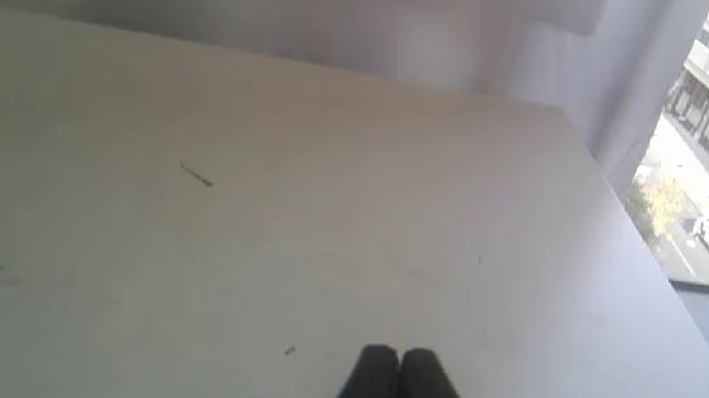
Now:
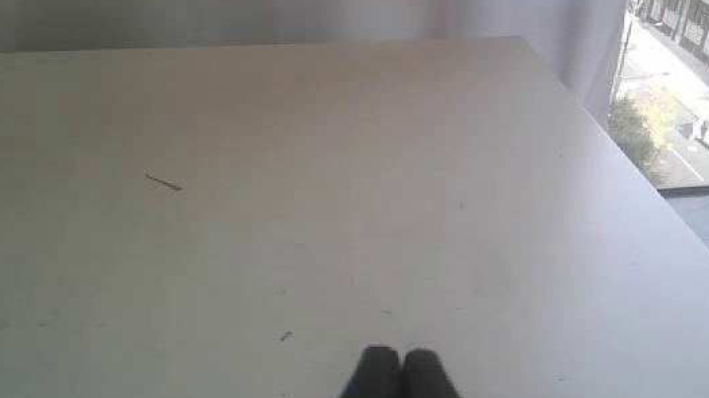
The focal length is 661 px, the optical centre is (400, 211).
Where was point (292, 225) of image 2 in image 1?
[314, 244]
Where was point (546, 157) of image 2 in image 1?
[567, 230]
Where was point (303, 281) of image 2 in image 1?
[315, 301]
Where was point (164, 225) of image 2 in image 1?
[192, 218]
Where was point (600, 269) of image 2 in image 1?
[602, 351]
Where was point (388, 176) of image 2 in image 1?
[413, 216]
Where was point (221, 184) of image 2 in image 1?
[252, 190]
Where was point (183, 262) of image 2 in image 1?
[204, 259]
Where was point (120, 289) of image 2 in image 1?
[140, 272]
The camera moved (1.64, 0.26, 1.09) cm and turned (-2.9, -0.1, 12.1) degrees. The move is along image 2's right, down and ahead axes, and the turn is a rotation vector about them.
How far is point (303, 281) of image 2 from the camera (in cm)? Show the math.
In image 1: (315, 301)
Lens distortion: small
With the camera's turn undone = (315, 301) rotated by (2.9, 0.1, -12.1) degrees = (334, 283)
Shift in x = 334 - 303 = 31 px
Pixels from centre = 334 - 400 = -66 px
Depth = (focal length × move right - pixels from centre × move ahead) / shift = (661 × 1.64 - (-66) × 1.09) / 31 = (1084.04 - (-71.94)) / 31 = 1155.98 / 31 = 37.3 cm
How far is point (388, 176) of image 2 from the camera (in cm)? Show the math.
In image 1: (413, 216)
Lens distortion: small
With the camera's turn undone = (413, 216) rotated by (2.9, 0.1, -12.1) degrees = (411, 180)
Shift in x = 411 - 388 = 23 px
Pixels from centre = 411 - 400 = 11 px
Depth = (focal length × move right - pixels from centre × move ahead) / shift = (661 × 1.64 - 11 × 1.09) / 23 = (1084.04 - 11.99) / 23 = 1072.05 / 23 = 46.6 cm
